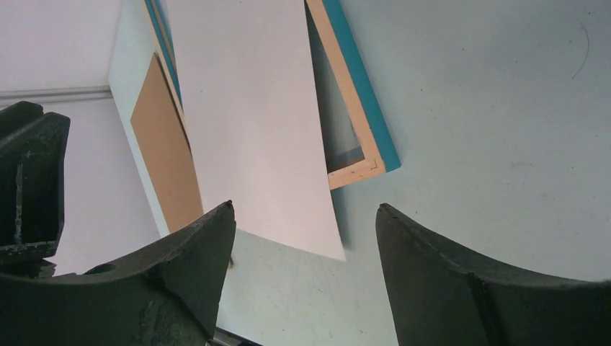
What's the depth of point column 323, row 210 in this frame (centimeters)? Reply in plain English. In this image, the depth of point column 323, row 210 is roughly 31.4 cm.
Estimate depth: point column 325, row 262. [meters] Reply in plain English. Along the camera's viewing axis, point column 325, row 262 is 0.342 m out.
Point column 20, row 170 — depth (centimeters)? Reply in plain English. Measured from the camera, point column 20, row 170 is 17.4 cm away.
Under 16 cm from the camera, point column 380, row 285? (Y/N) N
